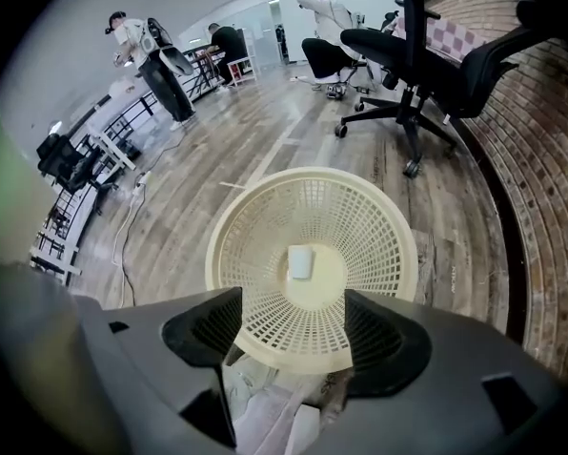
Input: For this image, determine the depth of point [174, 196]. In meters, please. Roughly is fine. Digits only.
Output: 0.68
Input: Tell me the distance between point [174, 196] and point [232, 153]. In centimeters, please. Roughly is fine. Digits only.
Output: 40
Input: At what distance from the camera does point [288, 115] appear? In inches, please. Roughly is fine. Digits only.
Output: 32
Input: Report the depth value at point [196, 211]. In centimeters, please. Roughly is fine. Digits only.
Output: 59
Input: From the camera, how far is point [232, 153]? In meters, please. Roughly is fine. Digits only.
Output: 0.73
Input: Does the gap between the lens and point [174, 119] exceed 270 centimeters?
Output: No.
